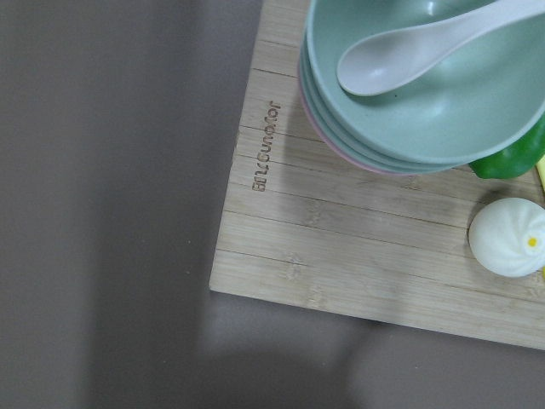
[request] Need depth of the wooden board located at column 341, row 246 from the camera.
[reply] 0.313 meters
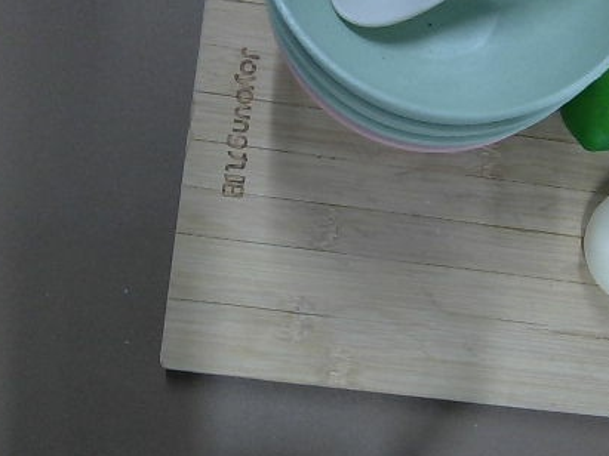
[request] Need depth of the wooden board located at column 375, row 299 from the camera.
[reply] 0.327 meters
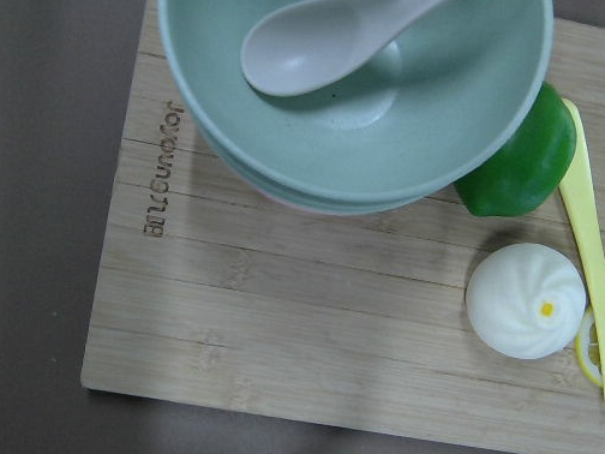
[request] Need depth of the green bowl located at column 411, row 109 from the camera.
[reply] 0.239 meters
